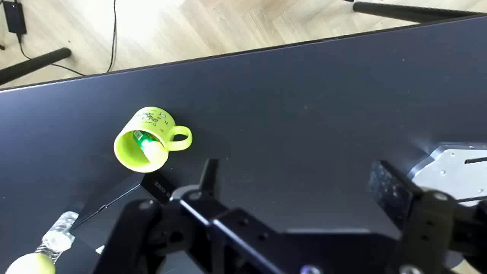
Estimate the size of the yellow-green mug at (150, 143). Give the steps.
Actual size ≈ 11.8 cm
Edge pixels: (131, 169), (171, 117)
Size in pixels = √((171 - 131)² + (169 - 117)²) = 66 px
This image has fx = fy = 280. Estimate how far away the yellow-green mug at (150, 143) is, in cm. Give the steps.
Depth = focal length × actual size / size in pixels = 280 × 11.8 / 66 = 50.1 cm
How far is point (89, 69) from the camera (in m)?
1.25
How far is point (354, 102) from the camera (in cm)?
54.6
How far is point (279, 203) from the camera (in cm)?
65.9
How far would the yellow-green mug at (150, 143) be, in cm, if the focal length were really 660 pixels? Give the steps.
Depth = focal length × actual size / size in pixels = 660 × 11.8 / 66 = 118.0 cm
